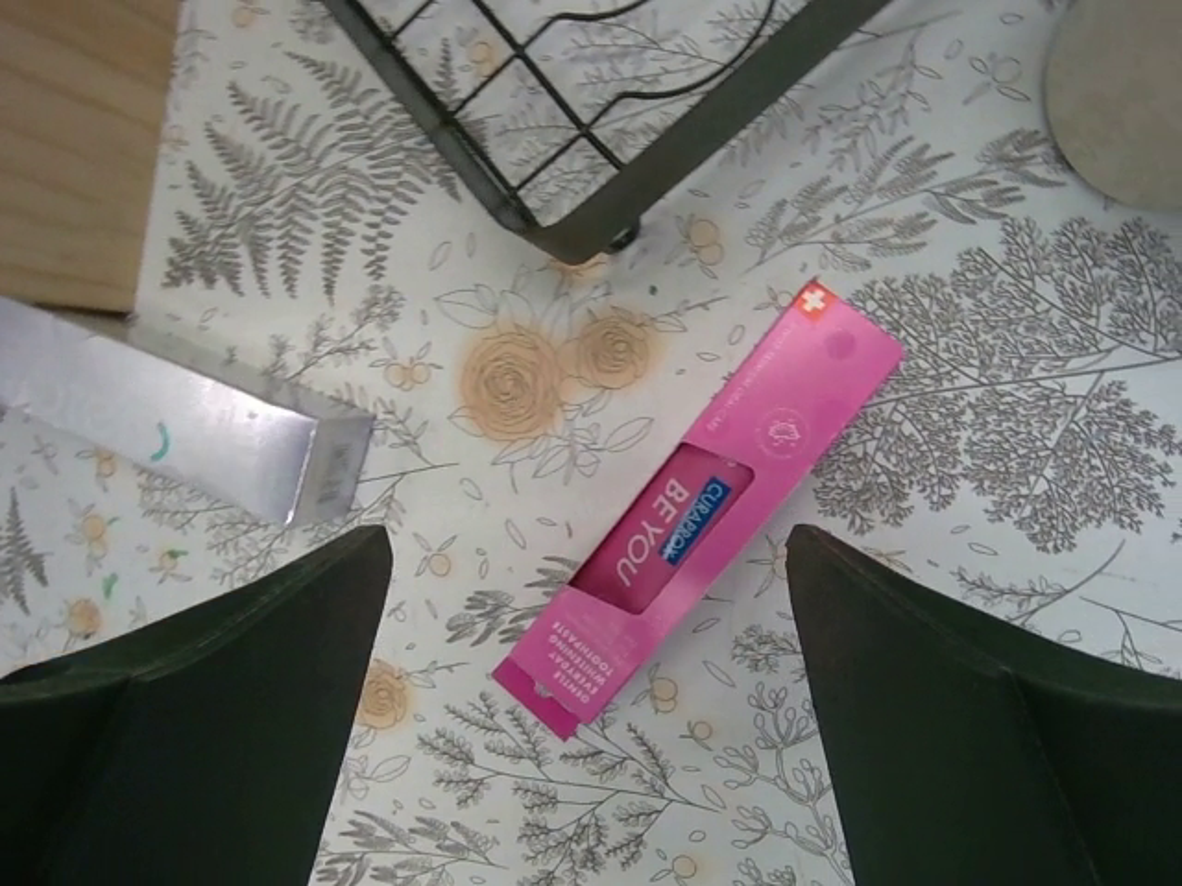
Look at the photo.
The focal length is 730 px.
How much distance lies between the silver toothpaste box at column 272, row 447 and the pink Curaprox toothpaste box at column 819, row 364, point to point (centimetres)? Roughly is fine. Just about 19 cm.
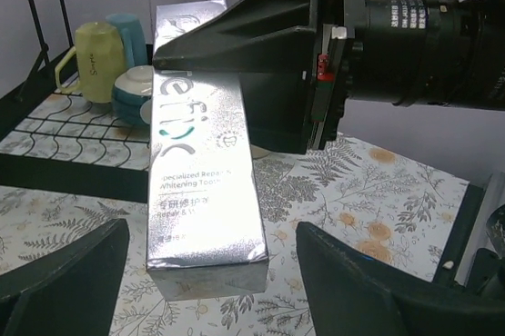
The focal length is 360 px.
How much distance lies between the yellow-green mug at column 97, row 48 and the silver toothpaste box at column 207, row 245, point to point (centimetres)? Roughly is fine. Just about 52 cm.
